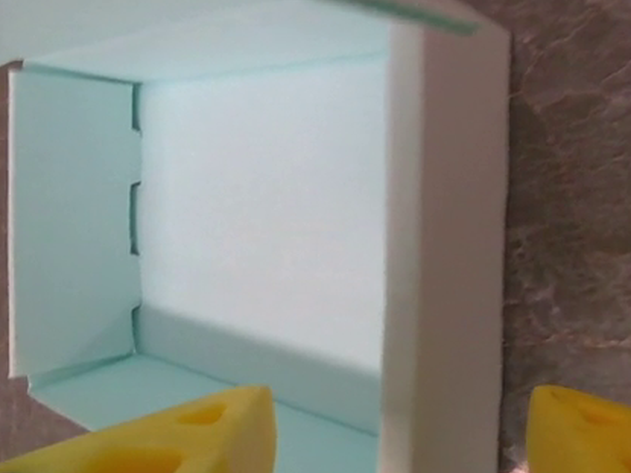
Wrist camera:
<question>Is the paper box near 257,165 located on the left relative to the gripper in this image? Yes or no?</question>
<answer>Yes.</answer>
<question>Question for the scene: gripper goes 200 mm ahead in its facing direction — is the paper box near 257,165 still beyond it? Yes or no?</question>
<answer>No.</answer>
